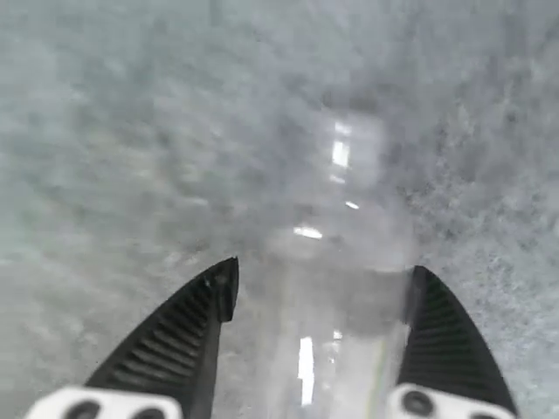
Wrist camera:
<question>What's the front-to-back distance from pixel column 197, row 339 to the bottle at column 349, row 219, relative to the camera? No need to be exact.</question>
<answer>From the viewpoint, the bottle at column 349, row 219 is farther than pixel column 197, row 339 by approximately 4cm.</answer>
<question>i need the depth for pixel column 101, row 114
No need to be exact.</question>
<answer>In camera coordinates, pixel column 101, row 114 has a depth of 12cm.</answer>
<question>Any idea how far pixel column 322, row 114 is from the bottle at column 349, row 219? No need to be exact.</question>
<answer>The 3D distance between pixel column 322, row 114 and the bottle at column 349, row 219 comes to 4cm.</answer>
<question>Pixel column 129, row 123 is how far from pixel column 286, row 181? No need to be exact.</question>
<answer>Going straight from pixel column 286, row 181 to pixel column 129, row 123 covers 5cm.</answer>
